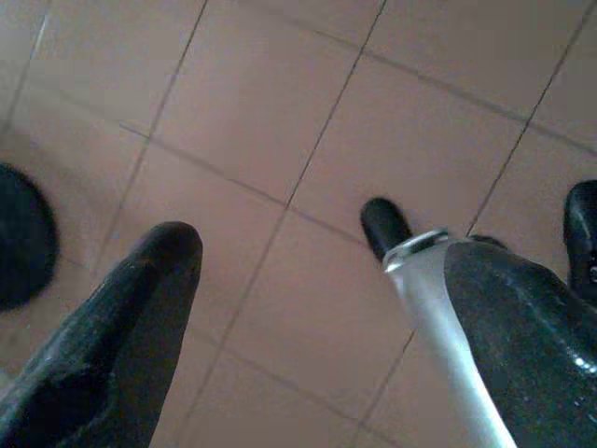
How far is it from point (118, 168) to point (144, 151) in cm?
6.9

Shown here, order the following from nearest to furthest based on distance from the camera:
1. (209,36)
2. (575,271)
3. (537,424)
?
(537,424) → (575,271) → (209,36)

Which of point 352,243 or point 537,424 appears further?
point 352,243

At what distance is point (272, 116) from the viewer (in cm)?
66.4

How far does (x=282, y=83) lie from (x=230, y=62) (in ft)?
0.338

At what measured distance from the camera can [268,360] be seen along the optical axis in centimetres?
71.4

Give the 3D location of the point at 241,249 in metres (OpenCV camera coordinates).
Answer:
(-0.110, 0.049, 0.702)

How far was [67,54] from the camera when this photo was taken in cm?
74.7

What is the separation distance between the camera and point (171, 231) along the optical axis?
90 mm

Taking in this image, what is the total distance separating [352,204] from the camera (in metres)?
0.651

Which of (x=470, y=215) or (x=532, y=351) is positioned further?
(x=470, y=215)

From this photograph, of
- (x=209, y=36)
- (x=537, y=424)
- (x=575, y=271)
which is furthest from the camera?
(x=209, y=36)

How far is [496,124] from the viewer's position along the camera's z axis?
23.31 inches

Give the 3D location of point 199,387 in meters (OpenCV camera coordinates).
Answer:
(-0.202, 0.328, 0.751)

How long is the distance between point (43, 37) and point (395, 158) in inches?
28.85

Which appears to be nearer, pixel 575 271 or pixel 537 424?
pixel 537 424

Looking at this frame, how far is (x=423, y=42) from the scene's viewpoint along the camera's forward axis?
23.70 inches

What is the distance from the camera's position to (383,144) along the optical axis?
2.063ft

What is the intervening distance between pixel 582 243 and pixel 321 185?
0.414 m

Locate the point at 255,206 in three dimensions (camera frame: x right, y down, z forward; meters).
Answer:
(-0.083, -0.030, 0.689)

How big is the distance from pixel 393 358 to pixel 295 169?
375mm

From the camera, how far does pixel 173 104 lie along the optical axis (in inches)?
27.70

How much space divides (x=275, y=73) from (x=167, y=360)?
645mm
